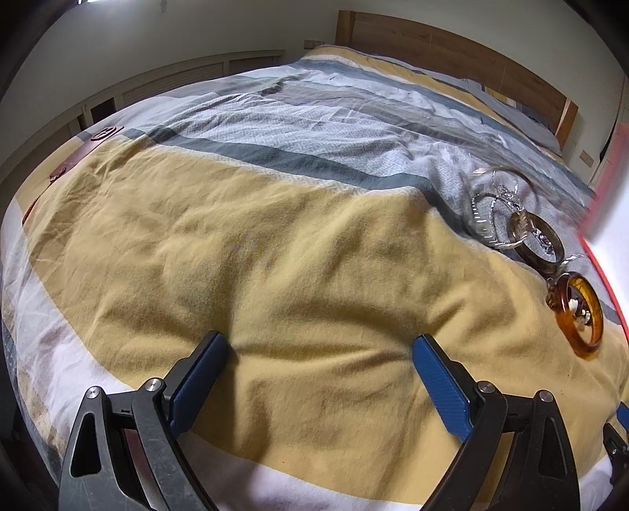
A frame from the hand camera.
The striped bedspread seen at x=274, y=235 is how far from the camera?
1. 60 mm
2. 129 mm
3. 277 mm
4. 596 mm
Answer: 2
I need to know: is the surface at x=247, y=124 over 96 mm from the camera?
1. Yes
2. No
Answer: 1
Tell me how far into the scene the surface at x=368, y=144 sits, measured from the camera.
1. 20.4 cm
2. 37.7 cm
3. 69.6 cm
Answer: 1
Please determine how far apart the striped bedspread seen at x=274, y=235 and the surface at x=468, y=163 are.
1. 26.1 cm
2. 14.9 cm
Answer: 1
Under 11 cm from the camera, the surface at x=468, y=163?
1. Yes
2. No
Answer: 2
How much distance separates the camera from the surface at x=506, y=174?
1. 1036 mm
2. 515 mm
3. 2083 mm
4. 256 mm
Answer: 4
